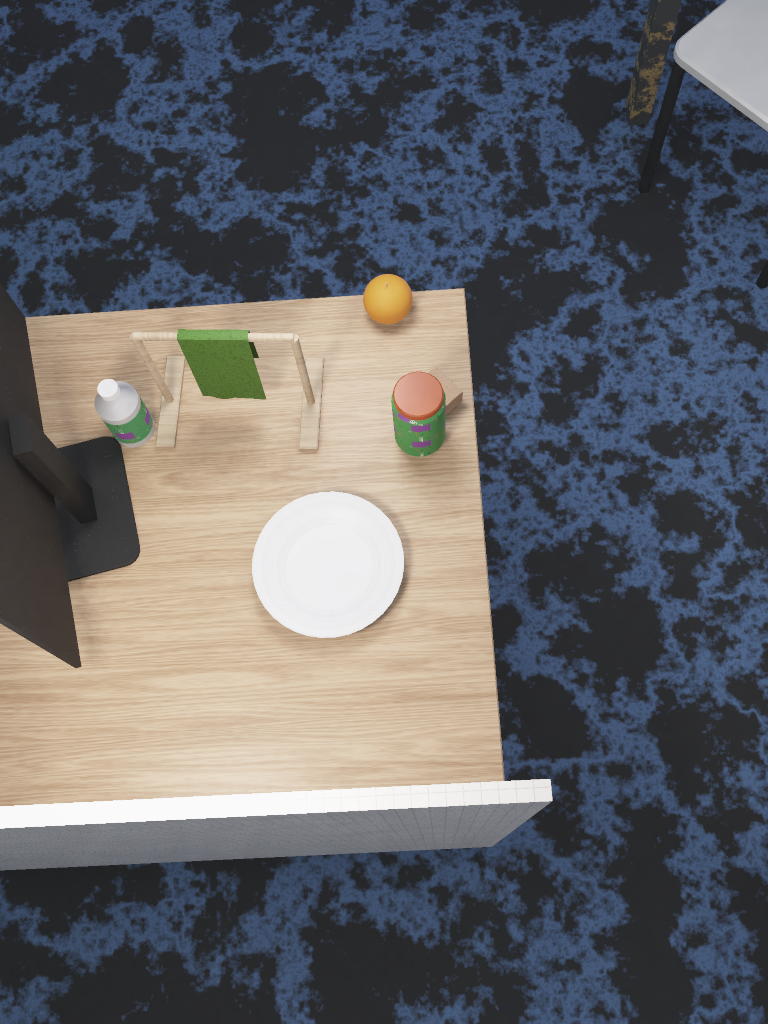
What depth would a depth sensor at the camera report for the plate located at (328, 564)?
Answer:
1.55 m
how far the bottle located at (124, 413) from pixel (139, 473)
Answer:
0.12 m
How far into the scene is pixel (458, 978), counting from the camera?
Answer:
2.00 m
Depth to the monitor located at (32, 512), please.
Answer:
1.35 m
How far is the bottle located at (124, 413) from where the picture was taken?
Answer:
1.54 m
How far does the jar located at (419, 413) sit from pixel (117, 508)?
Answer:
0.49 m
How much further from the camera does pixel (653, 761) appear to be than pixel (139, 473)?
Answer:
0.49 m
